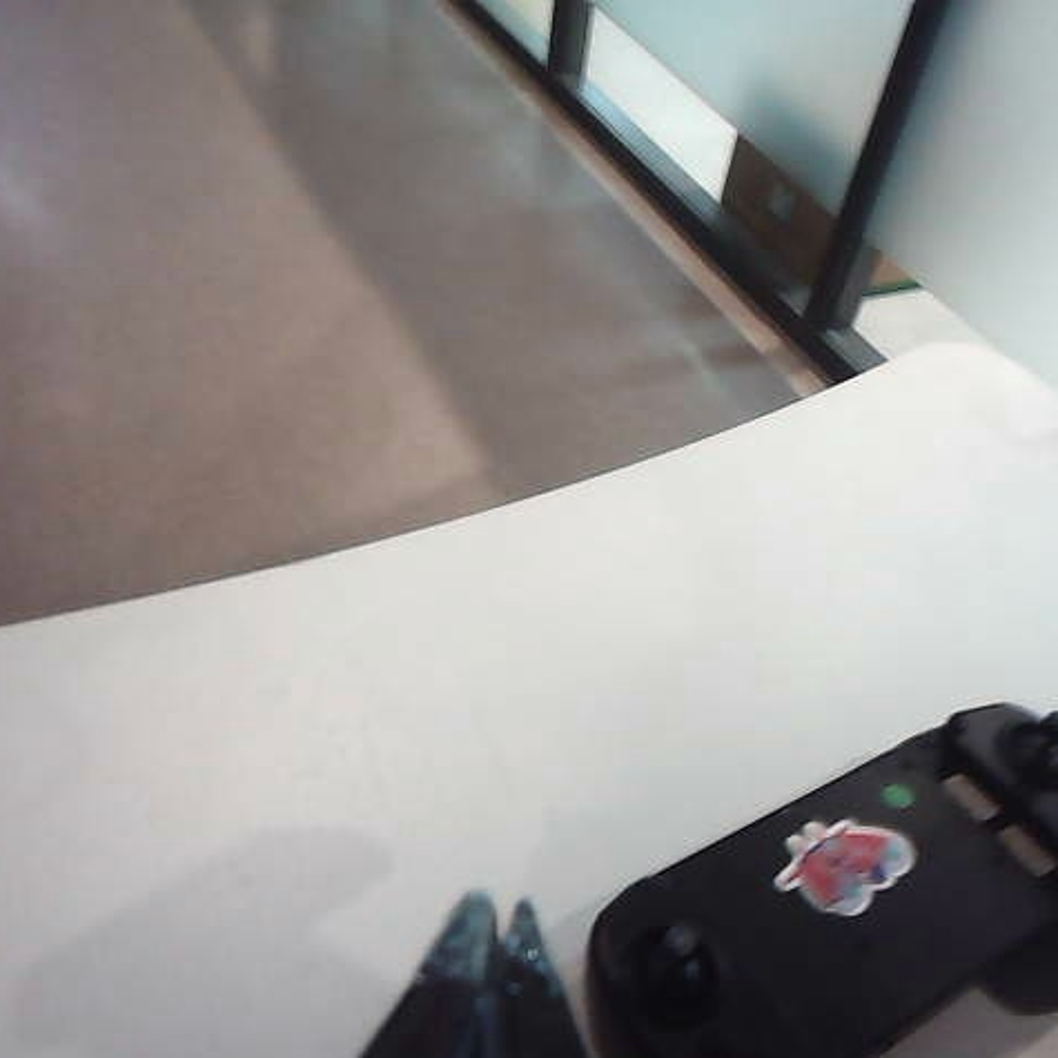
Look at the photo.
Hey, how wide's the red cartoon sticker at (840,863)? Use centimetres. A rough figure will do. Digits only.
4
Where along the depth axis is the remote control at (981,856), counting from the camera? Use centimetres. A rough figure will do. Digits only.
36
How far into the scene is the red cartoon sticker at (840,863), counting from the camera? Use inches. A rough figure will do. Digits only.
14
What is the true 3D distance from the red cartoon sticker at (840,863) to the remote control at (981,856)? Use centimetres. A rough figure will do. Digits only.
5
